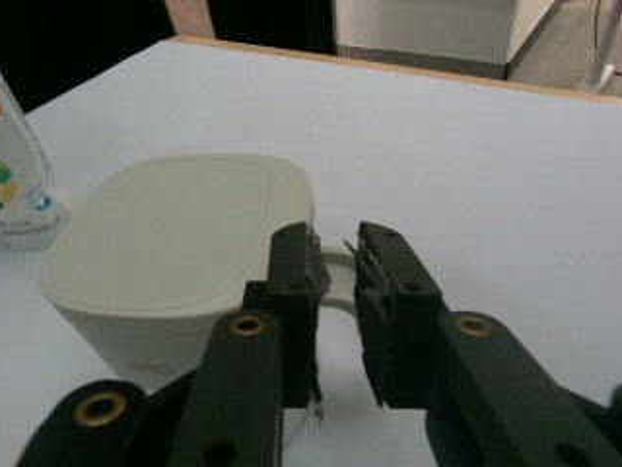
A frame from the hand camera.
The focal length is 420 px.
Quick one: depth of the spot at pixel (494, 267)? Tell me briefly.

24.7 cm or so.

Find the depth of the lid at (177, 234). Tell me briefly.

13.6 cm from the camera.

How far is the spot at pixel (175, 267) to the lid at (177, 234)? Tell me briefly.

It's about 1.5 cm.

Find the depth of the spot at pixel (119, 185). Tell me briefly.

Estimated at 15.8 cm.

If I drew a straight line from the spot at pixel (494, 267) to the spot at pixel (341, 148), how long would it be? Tell me briefly.

I'd say 16.0 cm.

Depth check: which is nearer the camera, the spot at pixel (341, 148) or the spot at pixel (589, 69)? Tell me briefly.

The nearer one is the spot at pixel (341, 148).

If I'm looking through this camera, how far away is the spot at pixel (325, 195)? Tell me briefly.

That's 31.4 cm.

